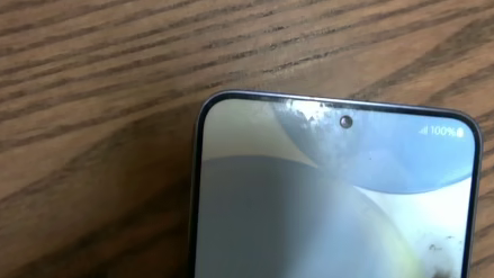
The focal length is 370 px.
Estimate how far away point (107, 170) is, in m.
0.095
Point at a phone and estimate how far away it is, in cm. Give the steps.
Pixel: (334, 196)
Edge pixels: (191, 231), (469, 249)
Apparent span = sqrt((469 - 191)^2 + (249 - 231)^2) = 279 px
Real span ≈ 7.3 cm
Distance = focal length * real span / apparent span = 370 * 7.3 / 279 = 9.7 cm
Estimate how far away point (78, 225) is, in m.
0.096
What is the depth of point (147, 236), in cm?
9.8
